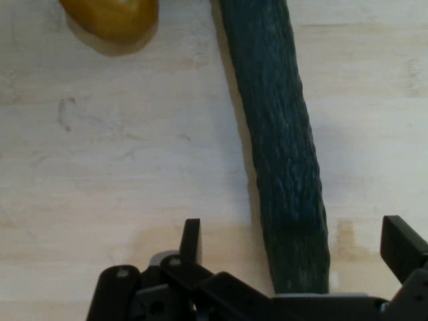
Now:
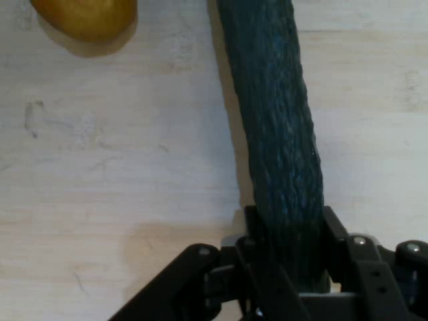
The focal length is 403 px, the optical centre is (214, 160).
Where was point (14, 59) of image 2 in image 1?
[46, 59]
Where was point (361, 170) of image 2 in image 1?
[368, 151]
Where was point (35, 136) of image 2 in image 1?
[69, 130]
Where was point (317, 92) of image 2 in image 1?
[325, 82]
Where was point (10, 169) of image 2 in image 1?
[47, 160]
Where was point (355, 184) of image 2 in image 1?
[363, 164]
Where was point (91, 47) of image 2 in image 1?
[116, 47]
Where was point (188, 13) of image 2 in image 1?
[204, 13]
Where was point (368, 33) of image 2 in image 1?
[371, 25]
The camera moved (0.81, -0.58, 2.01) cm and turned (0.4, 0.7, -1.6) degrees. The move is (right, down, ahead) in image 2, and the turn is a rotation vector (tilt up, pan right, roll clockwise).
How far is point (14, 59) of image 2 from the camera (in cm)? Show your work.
In image 1: (46, 59)
Lens distortion: small
Without the rotation = (46, 59) rotated by (-0.4, -0.7, 1.6) degrees = (43, 57)
Parallax in x = 43 − 14 = 29 px
Pixels from centre = 43 − 214 = -171 px
Depth = (focal length × move right − pixels from centre × move ahead) ÷ parallax = (403 × 0.81 − (-171) × 2.01) ÷ 29 = (326.43 − (-343.71)) ÷ 29 = 670.14 ÷ 29 = 23.1 cm
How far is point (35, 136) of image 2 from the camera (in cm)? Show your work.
In image 1: (69, 130)
Lens distortion: small
Without the rotation = (69, 130) rotated by (-0.4, -0.7, 1.6) degrees = (64, 129)
Parallax in x = 64 − 35 = 29 px
Pixels from centre = 64 − 214 = -150 px
Depth = (focal length × move right − pixels from centre × move ahead) ÷ parallax = (403 × 0.81 − (-150) × 2.01) ÷ 29 = (326.43 − (-301.5)) ÷ 29 = 627.93 ÷ 29 = 21.7 cm
